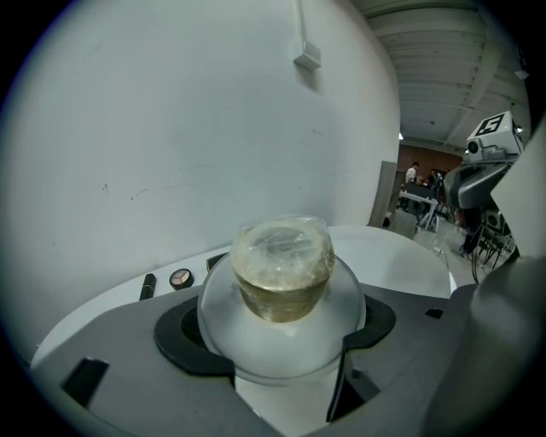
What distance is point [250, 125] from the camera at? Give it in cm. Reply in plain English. Point [250, 125] lies at roughly 27.0 centimeters from the camera.
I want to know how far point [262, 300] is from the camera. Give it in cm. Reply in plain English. Along the camera's viewing axis, point [262, 300] is 6.8 centimeters out.
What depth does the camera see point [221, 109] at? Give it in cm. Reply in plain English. The camera is separated from point [221, 109] by 22.2 centimeters.
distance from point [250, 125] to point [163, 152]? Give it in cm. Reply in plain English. The segment joining point [250, 125] and point [163, 152] has a length of 20.4 centimeters.
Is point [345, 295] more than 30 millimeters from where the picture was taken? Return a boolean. true
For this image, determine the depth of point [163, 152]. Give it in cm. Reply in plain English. The range from the camera to point [163, 152] is 19.3 centimeters.
